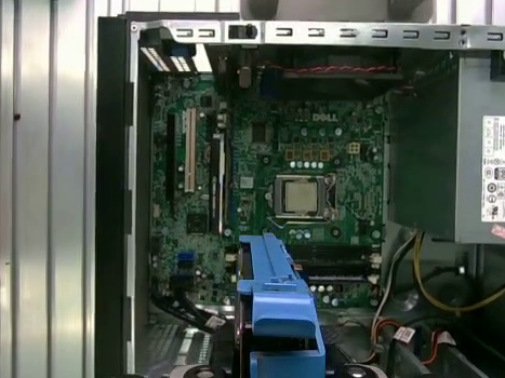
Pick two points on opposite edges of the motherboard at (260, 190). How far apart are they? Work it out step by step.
Physical size ≈ 24.6 cm
Opposite edges: (153, 188), (383, 194)
Size in pixels = sqrt((383 - 153)^2 + (194 - 188)^2) = 230 px
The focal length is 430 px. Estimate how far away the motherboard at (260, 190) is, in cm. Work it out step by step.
Distance from the camera = focal length * physical size / size in pixels = 430 * 24.6 / 230 = 46.0 cm
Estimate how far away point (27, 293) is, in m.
0.478
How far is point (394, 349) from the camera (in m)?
0.399
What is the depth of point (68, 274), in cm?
47.8
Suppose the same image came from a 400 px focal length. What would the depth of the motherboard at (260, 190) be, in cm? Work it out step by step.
Distance from the camera = focal length * physical size / size in pixels = 400 * 24.6 / 230 = 42.8 cm
